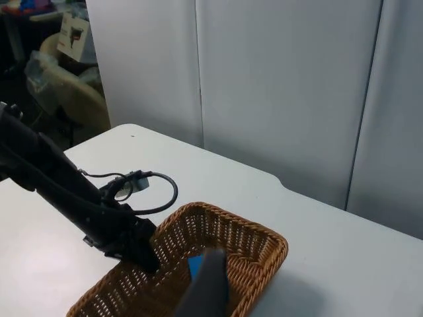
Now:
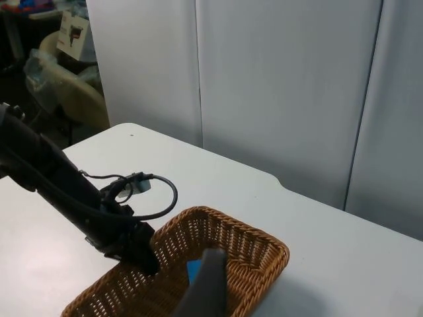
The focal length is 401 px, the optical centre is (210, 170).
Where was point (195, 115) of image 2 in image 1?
[194, 113]
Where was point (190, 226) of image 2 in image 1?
[188, 222]
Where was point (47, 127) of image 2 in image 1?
[48, 128]
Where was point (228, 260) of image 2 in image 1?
[227, 255]
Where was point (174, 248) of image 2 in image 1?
[173, 245]
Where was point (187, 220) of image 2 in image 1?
[184, 216]
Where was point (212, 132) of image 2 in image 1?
[211, 130]
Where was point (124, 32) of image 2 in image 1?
[123, 31]
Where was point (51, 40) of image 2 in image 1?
[51, 42]
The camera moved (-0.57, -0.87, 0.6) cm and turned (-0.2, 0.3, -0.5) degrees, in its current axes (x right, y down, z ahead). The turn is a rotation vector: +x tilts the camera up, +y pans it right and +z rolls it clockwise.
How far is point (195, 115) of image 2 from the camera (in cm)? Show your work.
Same point in image 1: (194, 113)
Lens distortion: small
Without the rotation = (194, 113) rotated by (0.2, -0.3, 0.5) degrees = (192, 111)
Parallax in y = 111 - 115 = -4 px, too small to triangulate
Depth ≈ 106.4 cm
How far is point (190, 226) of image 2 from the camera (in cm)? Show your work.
Same point in image 1: (188, 222)
Lens distortion: small
Without the rotation = (188, 222) rotated by (0.2, -0.3, 0.5) degrees = (185, 220)
Parallax in y = 220 - 226 = -6 px, too small to triangulate
Depth ≈ 70.3 cm
